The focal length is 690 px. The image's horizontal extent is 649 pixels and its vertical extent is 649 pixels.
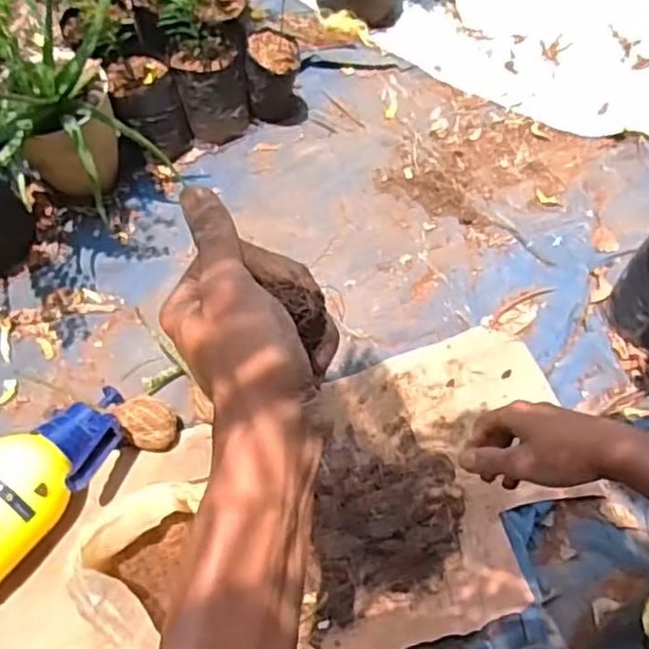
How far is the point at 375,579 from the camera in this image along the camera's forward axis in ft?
2.718

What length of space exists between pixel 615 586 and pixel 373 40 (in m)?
1.070

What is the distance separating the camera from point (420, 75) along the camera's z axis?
132.4 centimetres

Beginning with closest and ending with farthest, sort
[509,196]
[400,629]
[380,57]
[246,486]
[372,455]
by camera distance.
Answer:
[246,486] → [400,629] → [372,455] → [509,196] → [380,57]

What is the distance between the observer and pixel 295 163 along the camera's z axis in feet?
3.897

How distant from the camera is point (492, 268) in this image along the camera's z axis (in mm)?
1092

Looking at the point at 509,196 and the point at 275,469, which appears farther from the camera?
the point at 509,196

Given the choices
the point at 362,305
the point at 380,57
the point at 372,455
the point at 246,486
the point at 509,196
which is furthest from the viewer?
the point at 380,57

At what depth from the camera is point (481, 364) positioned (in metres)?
0.992

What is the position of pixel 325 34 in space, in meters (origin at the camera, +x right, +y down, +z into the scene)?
(0.003, -0.563, 1.339)

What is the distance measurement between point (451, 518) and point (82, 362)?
57.2 cm

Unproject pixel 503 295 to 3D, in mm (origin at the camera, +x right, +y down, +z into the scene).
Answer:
(278, -45, 1066)

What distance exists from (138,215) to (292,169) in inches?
10.63

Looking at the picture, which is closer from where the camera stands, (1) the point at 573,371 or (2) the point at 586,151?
(1) the point at 573,371

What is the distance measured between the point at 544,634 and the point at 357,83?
979 millimetres

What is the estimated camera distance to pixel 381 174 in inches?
47.27

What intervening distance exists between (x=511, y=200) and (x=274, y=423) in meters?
0.979

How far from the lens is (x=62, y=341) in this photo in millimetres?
1031

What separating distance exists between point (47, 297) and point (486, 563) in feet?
2.420

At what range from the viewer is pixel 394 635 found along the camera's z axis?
0.792 meters

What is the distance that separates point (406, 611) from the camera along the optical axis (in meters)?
0.815

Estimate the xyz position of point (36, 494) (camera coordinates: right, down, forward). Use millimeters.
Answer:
(-341, 202, 812)

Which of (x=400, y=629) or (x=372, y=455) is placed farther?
(x=372, y=455)
